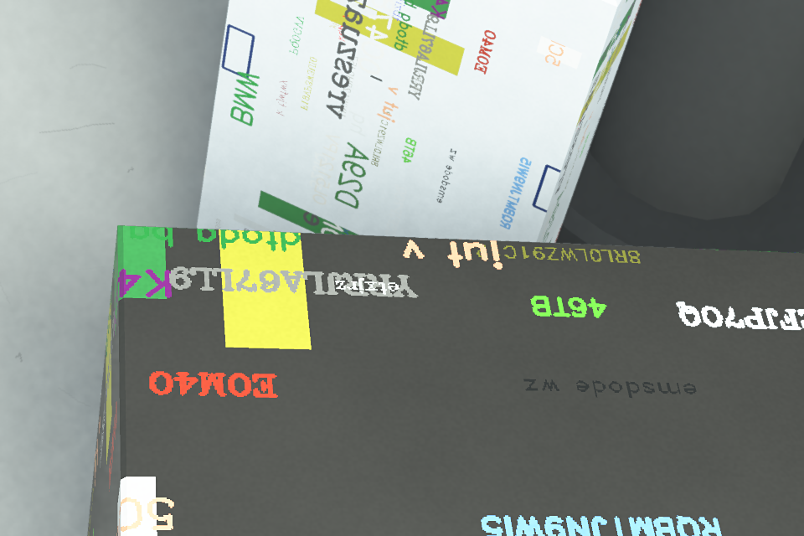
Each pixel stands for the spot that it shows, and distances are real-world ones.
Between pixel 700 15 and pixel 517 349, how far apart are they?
0.24 m

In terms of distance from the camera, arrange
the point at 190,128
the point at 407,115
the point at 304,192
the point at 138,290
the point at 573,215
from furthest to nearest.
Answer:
the point at 190,128 → the point at 573,215 → the point at 304,192 → the point at 407,115 → the point at 138,290

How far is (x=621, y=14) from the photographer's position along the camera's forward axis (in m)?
0.41

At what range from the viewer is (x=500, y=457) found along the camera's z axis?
275 millimetres

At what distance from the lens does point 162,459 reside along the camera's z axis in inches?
10.40

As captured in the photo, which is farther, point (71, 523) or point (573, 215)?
point (573, 215)

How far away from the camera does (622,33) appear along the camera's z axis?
433mm

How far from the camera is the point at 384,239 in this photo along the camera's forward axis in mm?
300

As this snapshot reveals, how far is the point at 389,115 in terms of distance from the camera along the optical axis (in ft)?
1.46

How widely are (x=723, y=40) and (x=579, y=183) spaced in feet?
0.23

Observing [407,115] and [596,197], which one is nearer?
[407,115]

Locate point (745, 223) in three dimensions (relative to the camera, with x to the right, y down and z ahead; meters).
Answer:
(0.103, -0.013, 0.563)

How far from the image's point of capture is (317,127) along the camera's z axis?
459mm

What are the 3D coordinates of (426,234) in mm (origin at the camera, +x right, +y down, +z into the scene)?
(6, -8, 468)

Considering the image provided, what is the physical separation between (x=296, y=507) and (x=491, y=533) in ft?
0.09

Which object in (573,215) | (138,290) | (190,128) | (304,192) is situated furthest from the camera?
(190,128)

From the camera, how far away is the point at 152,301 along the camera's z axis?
28.3 centimetres

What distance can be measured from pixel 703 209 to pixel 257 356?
30.1cm

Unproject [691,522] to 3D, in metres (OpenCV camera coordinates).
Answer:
(0.042, 0.037, 0.274)

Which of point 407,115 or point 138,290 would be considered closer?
point 138,290

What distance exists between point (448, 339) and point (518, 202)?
0.16 meters

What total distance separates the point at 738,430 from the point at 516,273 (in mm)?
43

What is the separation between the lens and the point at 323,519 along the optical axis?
262mm
